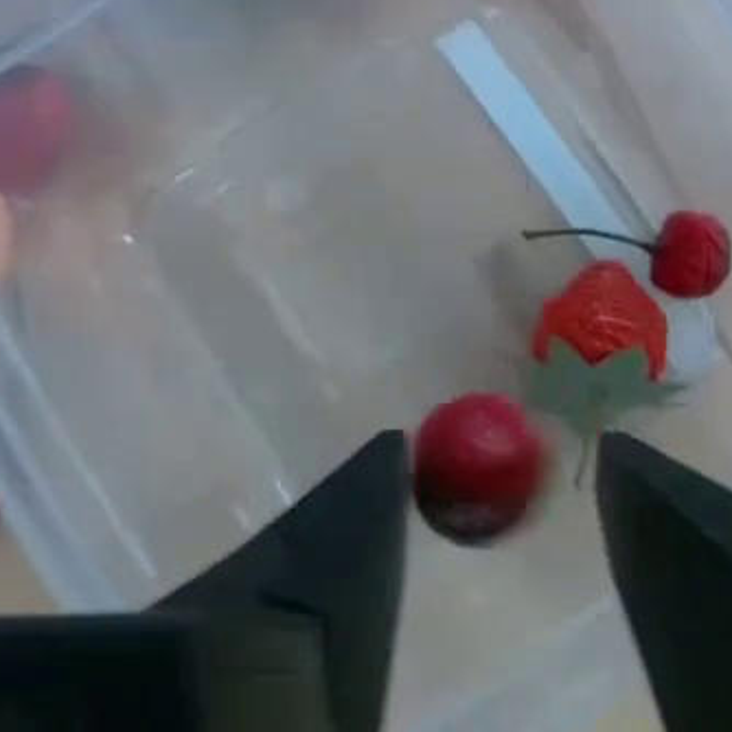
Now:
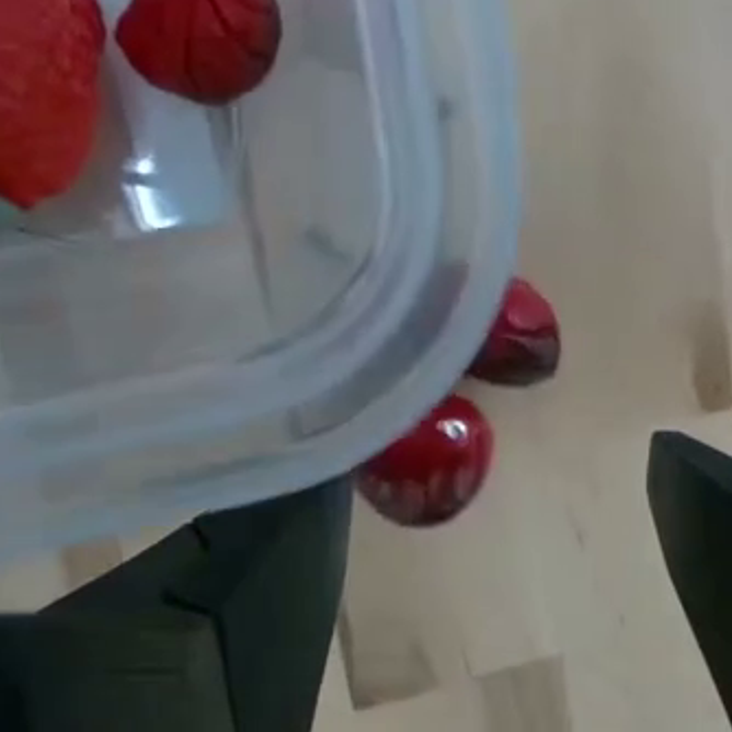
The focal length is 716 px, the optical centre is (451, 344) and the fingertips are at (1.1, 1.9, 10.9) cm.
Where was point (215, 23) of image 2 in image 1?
[715, 251]
